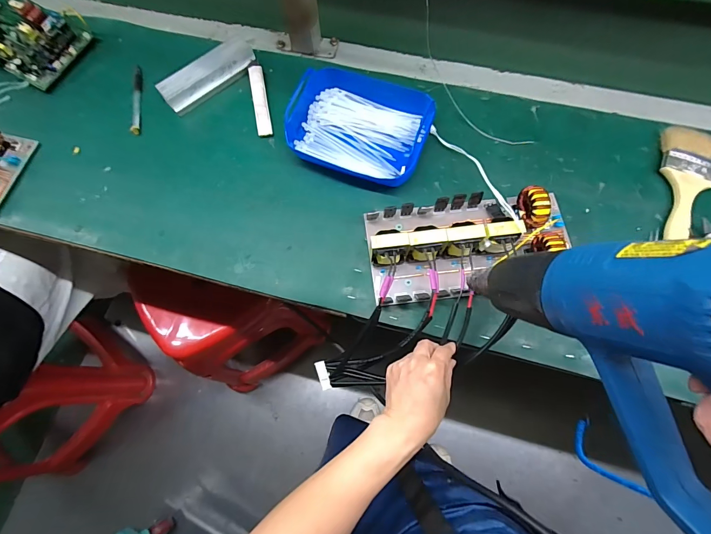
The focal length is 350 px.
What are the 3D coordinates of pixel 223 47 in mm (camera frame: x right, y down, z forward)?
(-204, -339, 538)

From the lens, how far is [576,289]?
0.224m

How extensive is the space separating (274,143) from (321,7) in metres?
0.232

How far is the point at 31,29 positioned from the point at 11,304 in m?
0.458

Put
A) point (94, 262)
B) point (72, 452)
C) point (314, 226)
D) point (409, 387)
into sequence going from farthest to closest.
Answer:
1. point (72, 452)
2. point (94, 262)
3. point (314, 226)
4. point (409, 387)

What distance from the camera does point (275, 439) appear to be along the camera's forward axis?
3.518ft

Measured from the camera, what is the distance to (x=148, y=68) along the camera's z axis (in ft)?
1.860

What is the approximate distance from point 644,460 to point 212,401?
3.660ft

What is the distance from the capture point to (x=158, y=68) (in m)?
0.569

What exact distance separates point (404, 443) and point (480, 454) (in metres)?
0.890

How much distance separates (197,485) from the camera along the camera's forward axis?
3.458 ft

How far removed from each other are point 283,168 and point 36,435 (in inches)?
45.27

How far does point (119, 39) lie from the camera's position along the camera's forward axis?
57.9 centimetres

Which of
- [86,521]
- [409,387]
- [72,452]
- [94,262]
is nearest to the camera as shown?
[409,387]

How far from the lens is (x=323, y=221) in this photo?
484mm

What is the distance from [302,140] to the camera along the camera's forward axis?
20.30 inches

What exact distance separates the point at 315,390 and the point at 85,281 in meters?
0.672

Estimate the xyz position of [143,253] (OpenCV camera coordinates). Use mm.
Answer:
(-287, -18, 470)

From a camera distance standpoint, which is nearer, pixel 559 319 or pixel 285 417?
pixel 559 319

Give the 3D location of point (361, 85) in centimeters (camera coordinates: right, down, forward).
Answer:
(0.9, -27.3, 52.4)

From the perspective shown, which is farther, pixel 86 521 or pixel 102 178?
pixel 86 521

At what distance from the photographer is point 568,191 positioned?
0.485 meters

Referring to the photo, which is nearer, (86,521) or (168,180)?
(168,180)
